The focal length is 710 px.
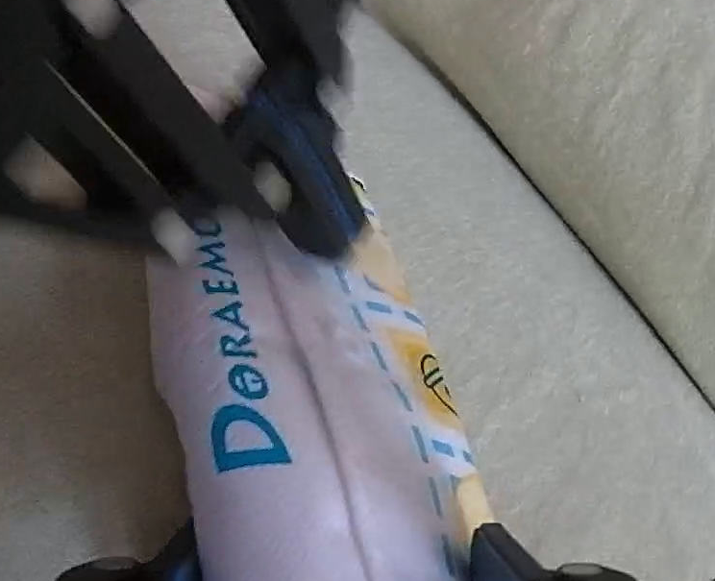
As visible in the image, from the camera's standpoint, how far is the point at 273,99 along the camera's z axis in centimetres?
14.2

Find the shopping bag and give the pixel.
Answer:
(324, 516)

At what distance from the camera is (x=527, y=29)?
0.354m

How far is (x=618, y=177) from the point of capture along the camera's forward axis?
34.1 cm

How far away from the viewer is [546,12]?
1.125 ft

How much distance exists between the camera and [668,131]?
317 millimetres
